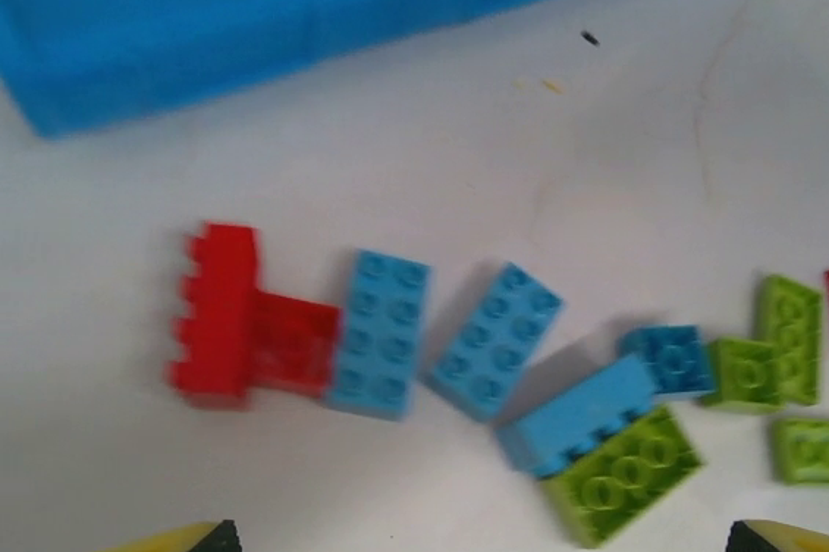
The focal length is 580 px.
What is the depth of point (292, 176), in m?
0.26
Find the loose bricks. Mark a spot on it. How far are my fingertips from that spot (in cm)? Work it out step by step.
Where the fingertips would meet: at (479, 550), depth ≈ 9.4 cm
Loose bricks: at (495, 341), depth ≈ 23.9 cm
Ahead = object depth - fingertip depth = 23.9 - 9.4 = 14.5 cm
Right of the fingertips ≈ 0.9 cm
Down from the fingertips ≈ -3.2 cm
Total distance = sqrt(ahead^2 + right^2 + down^2) = sqrt(14.5^2 + 0.9^2 + (-3.2)^2) = 14.9 cm
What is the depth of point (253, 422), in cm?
22.2
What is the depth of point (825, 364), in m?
0.31
